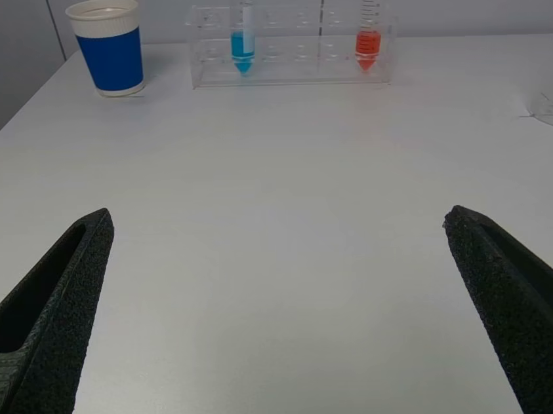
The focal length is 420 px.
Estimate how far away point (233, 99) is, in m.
0.49
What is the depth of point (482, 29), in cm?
63.6
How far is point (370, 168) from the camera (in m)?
0.38
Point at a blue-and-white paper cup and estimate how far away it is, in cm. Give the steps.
Location: (107, 59)
Opposite edges: (81, 49), (140, 45)
Apparent size = sqrt((140 - 81)^2 + (49 - 45)^2) = 59 px
Physical size: about 6.3 cm
Depth = focal length * physical size / apparent size = 420 * 6.3 / 59 = 44.8 cm
